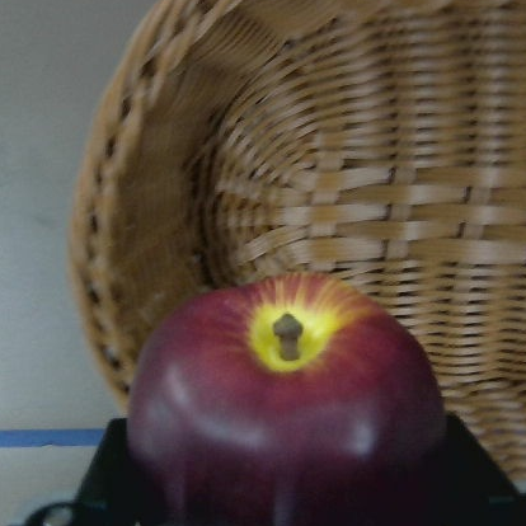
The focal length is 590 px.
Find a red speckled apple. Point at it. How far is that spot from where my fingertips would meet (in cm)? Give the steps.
Where the fingertips would meet: pixel (281, 440), depth ≈ 16.0 cm
Red speckled apple: pixel (287, 412), depth ≈ 12.1 cm
Forward = object depth - fingertip depth = 12.1 - 16.0 = -3.9 cm
Right of the fingertips ≈ -0.1 cm
Down from the fingertips ≈ -2.0 cm
Total distance = √(forward² + right² + down²) = √((-3.9)² + (-0.1)² + (-2.0)²) = 4.4 cm
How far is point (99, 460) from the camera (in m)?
0.13
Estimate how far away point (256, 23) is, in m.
0.21
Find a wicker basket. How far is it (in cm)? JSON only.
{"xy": [391, 107], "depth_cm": 25.1}
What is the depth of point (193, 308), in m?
0.15
